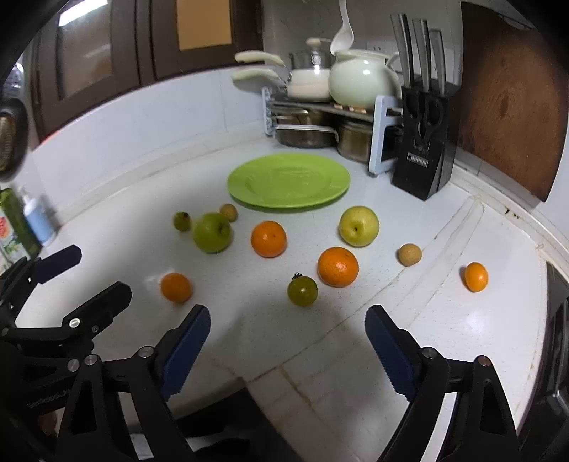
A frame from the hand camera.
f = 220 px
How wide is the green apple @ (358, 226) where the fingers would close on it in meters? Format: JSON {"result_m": 0.047}
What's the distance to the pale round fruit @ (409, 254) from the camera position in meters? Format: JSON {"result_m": 0.225}
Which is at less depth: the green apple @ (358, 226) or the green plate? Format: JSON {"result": "green apple"}
